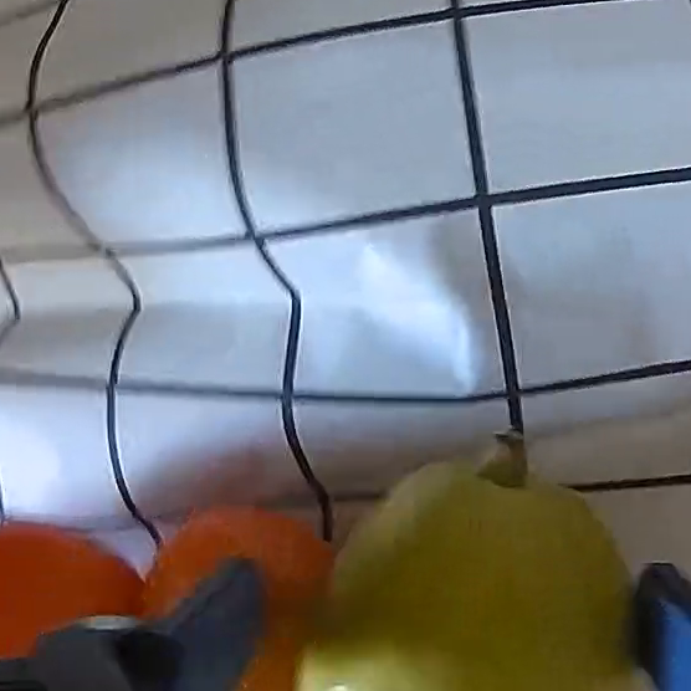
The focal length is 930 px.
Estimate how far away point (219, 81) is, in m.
0.175
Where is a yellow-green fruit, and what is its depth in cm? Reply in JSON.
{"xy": [465, 676], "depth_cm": 11.8}
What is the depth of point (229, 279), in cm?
19.1
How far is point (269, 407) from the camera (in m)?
0.194
